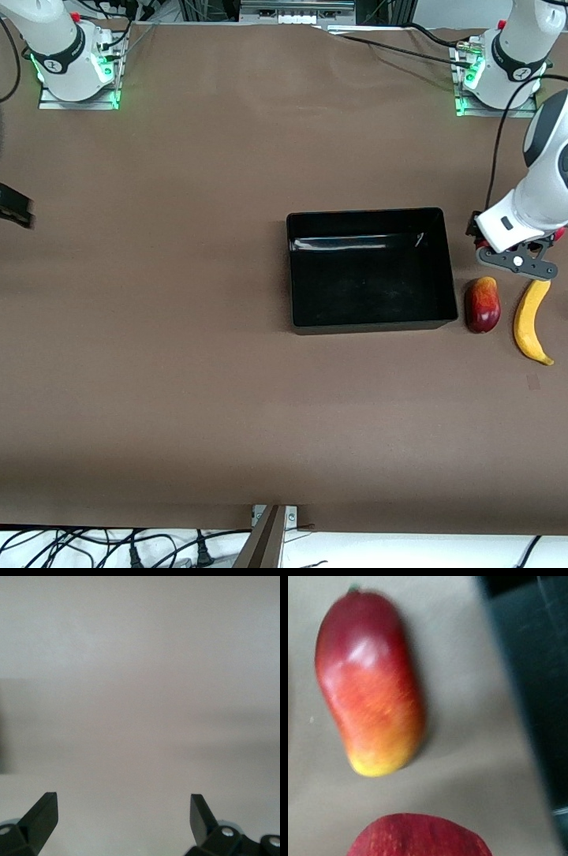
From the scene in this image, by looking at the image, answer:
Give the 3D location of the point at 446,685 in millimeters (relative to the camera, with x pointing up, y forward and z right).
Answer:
(22, 295, 13)

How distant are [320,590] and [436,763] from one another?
148 mm

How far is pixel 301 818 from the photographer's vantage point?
1.061 feet

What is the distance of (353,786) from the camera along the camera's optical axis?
315 millimetres

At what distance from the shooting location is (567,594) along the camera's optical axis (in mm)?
275

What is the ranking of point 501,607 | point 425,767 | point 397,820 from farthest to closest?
1. point 425,767
2. point 501,607
3. point 397,820

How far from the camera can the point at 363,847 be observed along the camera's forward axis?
0.139 meters

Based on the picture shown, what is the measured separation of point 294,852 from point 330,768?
8.1 centimetres

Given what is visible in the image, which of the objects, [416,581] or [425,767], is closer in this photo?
[416,581]

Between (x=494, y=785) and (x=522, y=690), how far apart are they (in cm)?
7.5

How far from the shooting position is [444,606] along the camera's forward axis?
0.285 m

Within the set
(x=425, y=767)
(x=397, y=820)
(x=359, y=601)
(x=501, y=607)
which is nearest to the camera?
(x=397, y=820)

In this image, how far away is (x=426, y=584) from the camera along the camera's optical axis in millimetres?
283

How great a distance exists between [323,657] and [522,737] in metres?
0.151

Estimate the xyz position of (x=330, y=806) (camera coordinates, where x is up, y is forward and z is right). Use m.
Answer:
(-0.072, 0.320, -0.077)

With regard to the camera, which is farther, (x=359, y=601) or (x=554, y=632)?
(x=554, y=632)

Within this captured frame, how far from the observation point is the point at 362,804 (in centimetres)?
31.7

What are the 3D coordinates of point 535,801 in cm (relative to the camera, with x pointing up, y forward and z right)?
(-6.6, 30.7, 8.3)

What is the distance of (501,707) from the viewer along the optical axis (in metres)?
0.295

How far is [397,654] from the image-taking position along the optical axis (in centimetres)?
24.5

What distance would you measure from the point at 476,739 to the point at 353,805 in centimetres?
11.0

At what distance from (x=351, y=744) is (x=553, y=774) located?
0.150 metres

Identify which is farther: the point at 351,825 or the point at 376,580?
the point at 351,825
